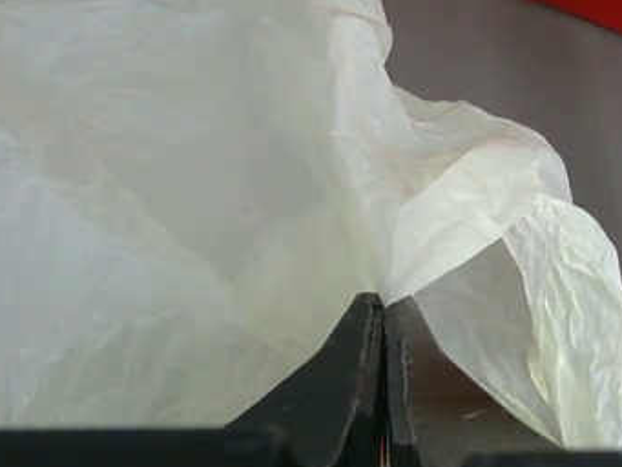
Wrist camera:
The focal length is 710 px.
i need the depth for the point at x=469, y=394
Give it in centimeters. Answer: 9.3
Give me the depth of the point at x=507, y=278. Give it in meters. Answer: 0.220
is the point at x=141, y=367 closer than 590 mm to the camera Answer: yes
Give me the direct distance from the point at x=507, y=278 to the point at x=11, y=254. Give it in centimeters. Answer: 18.1
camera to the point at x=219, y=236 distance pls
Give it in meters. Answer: 0.273
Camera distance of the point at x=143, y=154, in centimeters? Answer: 28.3
